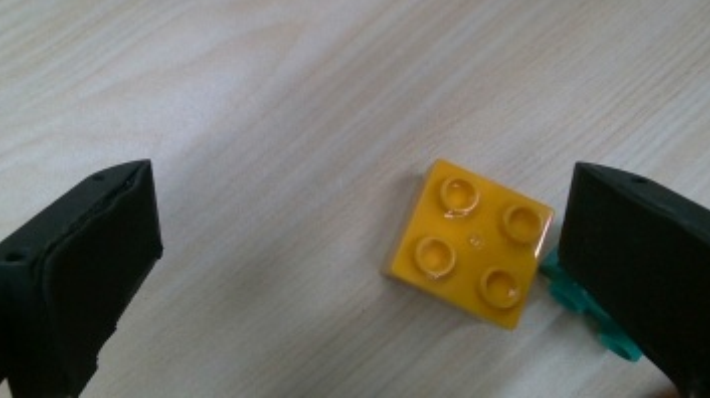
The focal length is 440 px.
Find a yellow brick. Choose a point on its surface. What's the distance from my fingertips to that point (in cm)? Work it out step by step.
Where the fingertips would meet: pixel (356, 186), depth ≈ 11.4 cm
Yellow brick: pixel (465, 252), depth ≈ 10.4 cm
Ahead = object depth − fingertip depth = 10.4 − 11.4 = -1.0 cm
Right of the fingertips ≈ 2.5 cm
Down from the fingertips ≈ 1.5 cm
Distance = √(ahead² + right² + down²) = √((-1.0)² + 2.5² + 1.5²) = 3.1 cm
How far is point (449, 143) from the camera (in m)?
0.132
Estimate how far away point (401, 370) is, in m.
0.115
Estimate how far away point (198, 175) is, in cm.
13.1
